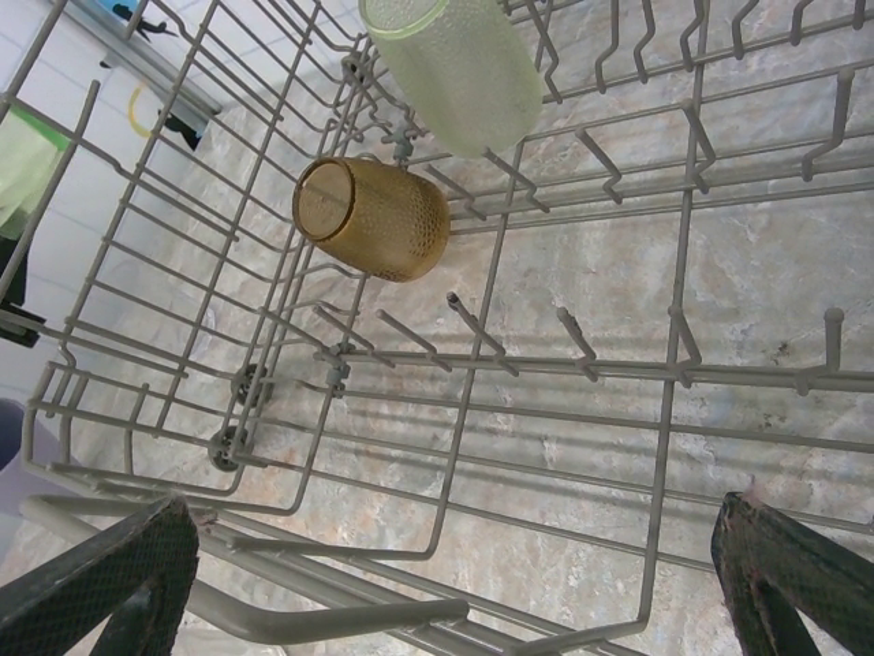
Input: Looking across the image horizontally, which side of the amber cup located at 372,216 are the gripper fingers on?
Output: Right
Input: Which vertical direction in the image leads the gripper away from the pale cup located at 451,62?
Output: Down
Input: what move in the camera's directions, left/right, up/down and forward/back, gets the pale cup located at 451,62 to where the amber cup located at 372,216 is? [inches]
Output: Left: 1.7 inches / down: 3.1 inches / forward: 0.5 inches
